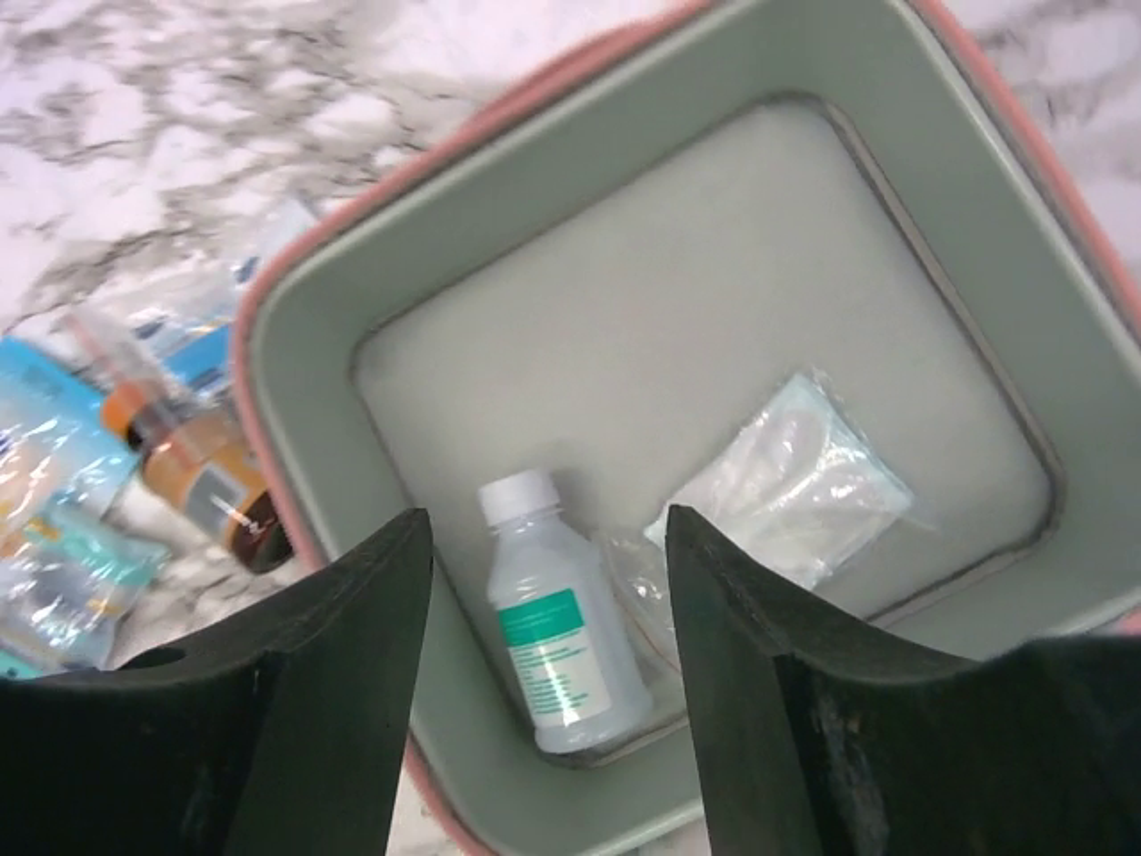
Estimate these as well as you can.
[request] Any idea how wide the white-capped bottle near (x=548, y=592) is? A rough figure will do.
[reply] Measured across, the white-capped bottle near (x=548, y=592) comes to 0.04 m.
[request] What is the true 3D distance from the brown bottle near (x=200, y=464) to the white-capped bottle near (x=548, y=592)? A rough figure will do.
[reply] The brown bottle near (x=200, y=464) and the white-capped bottle near (x=548, y=592) are 0.15 m apart.
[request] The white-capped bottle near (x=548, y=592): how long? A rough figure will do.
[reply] Based on the photo, the length of the white-capped bottle near (x=548, y=592) is estimated at 0.10 m.
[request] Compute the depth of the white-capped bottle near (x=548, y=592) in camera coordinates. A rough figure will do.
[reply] The range from the camera to the white-capped bottle near (x=548, y=592) is 0.25 m.
